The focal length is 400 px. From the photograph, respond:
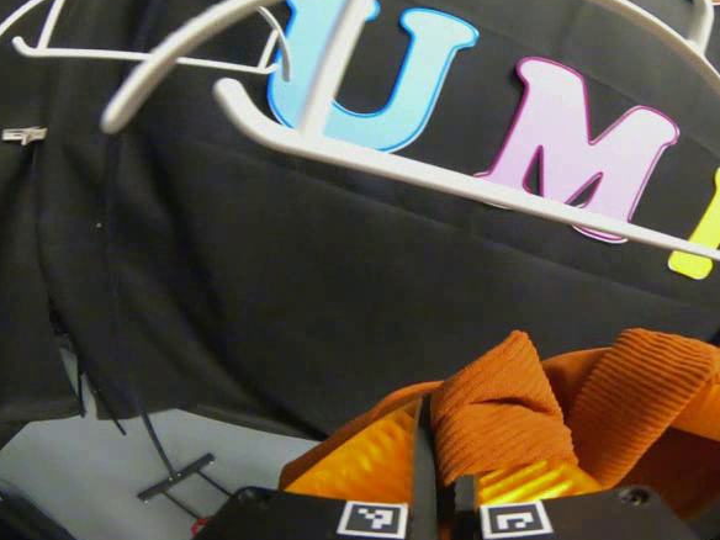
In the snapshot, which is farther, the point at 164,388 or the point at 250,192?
the point at 164,388

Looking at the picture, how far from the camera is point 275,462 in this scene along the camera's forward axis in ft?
2.964

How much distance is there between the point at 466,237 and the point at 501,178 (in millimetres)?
137

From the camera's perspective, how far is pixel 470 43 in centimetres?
51.0

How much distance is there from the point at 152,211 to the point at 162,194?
0.163 ft

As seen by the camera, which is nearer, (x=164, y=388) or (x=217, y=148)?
(x=217, y=148)

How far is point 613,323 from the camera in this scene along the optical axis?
0.600m

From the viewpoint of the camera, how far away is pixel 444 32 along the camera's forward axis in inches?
20.00

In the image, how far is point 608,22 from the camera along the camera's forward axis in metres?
0.445

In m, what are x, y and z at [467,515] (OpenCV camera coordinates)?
(0.019, 0.061, 0.068)

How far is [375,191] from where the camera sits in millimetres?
578

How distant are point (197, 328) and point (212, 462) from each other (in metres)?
0.444

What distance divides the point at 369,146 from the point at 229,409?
774mm

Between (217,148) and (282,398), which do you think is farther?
(282,398)

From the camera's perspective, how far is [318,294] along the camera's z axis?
678 mm

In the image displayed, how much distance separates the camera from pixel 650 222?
22.70 inches

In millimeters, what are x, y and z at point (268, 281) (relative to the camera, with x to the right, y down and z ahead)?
(-164, 26, 692)
